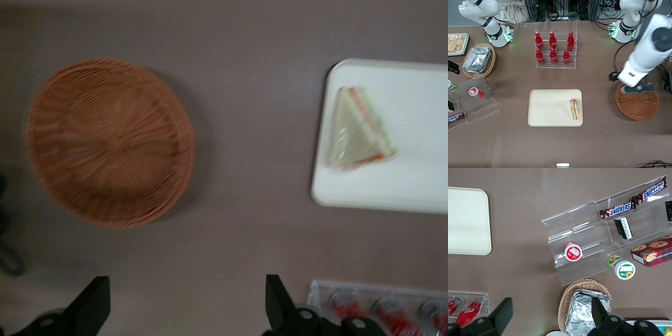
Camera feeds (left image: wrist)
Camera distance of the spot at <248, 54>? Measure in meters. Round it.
It's roughly 0.48 m from the lens.
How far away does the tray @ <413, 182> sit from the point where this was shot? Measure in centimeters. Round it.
I'd say 52 cm.
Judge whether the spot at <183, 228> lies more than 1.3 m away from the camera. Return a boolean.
false
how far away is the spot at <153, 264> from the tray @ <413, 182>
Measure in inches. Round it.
Approximately 22 in.
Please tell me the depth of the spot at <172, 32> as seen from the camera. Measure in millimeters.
475 mm.
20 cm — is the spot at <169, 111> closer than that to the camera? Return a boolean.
false
